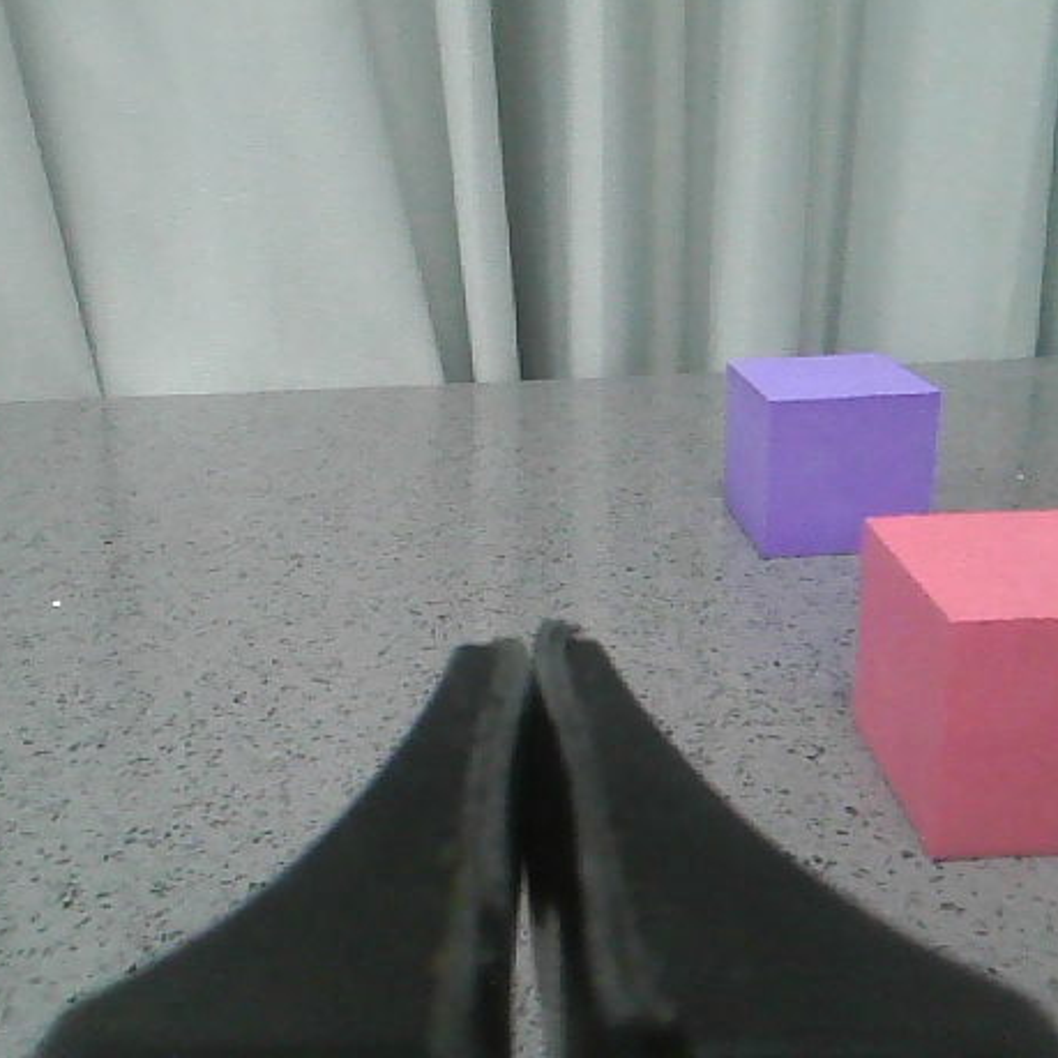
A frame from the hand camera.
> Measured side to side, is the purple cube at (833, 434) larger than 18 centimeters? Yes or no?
no
